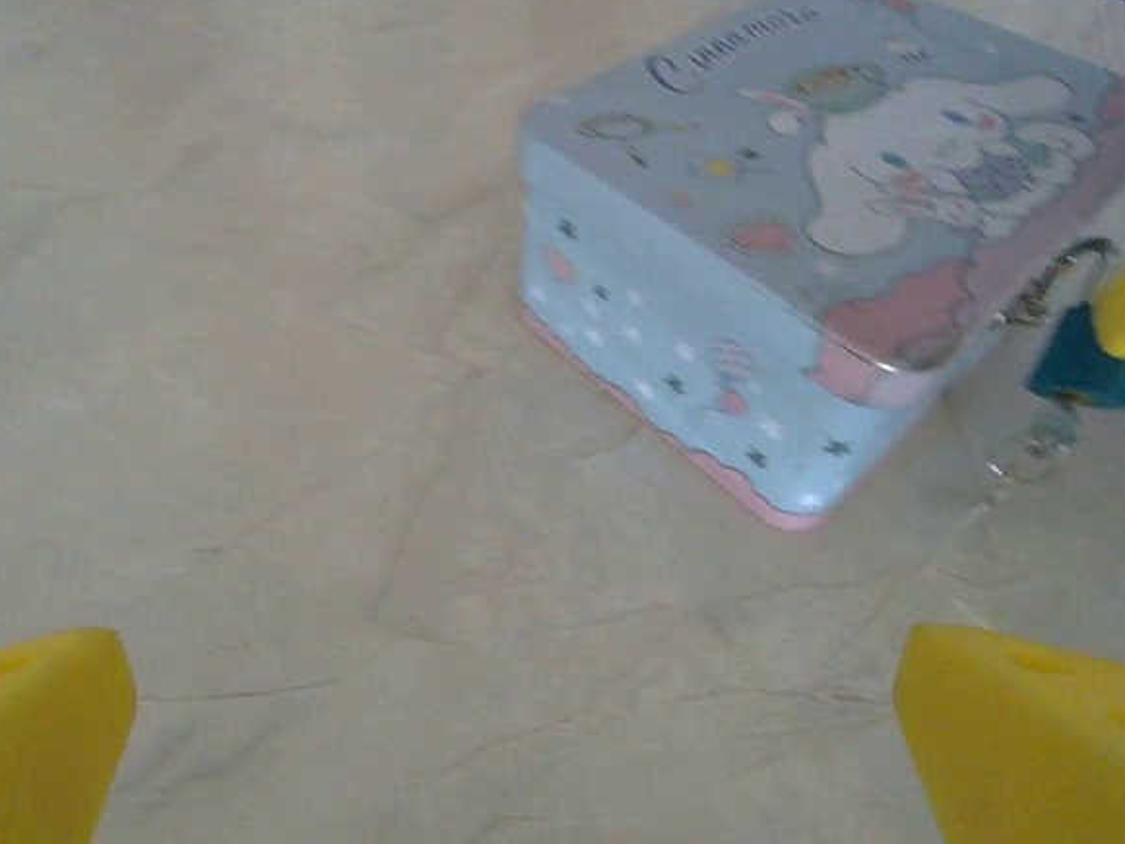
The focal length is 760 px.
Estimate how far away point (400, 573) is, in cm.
20.6
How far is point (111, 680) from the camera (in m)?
0.09
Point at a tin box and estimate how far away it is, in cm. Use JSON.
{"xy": [807, 148], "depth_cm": 20.8}
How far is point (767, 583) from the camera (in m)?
0.21
